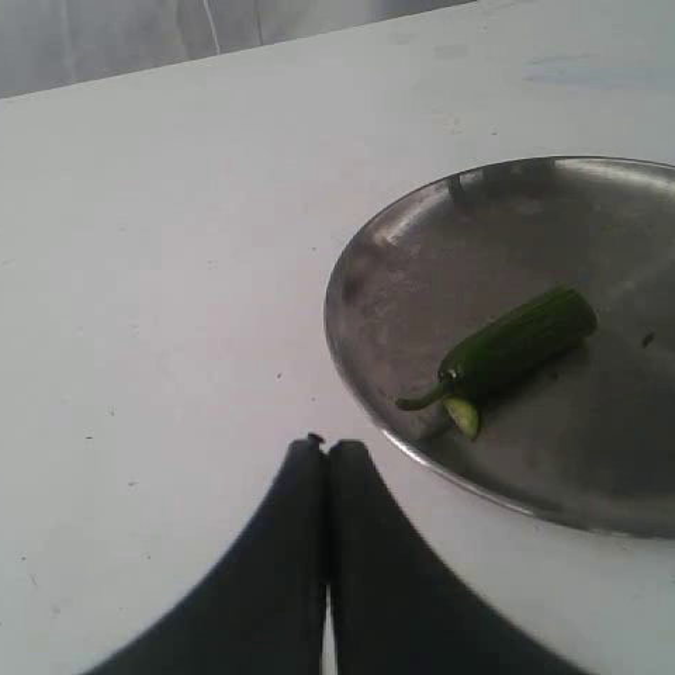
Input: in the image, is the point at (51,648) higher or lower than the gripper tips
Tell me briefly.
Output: In the image, the point at (51,648) appears lower than the gripper tips.
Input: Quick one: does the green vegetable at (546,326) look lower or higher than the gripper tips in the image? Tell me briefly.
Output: The green vegetable at (546,326) is higher in the image.
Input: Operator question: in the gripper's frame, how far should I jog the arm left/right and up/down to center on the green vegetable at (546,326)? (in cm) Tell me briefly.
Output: Shift 10 cm right and 5 cm down.
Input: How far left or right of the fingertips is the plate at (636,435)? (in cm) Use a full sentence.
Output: Lining my fingers up with the plate takes a sideways move of 13 cm right.
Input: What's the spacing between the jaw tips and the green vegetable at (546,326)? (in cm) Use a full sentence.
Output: Measured from the fingertips, the green vegetable at (546,326) is 22 cm away.
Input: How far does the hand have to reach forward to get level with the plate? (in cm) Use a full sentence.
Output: Counting only the direction the gripper points, the plate is ahead of the jaw tips by 15 cm.
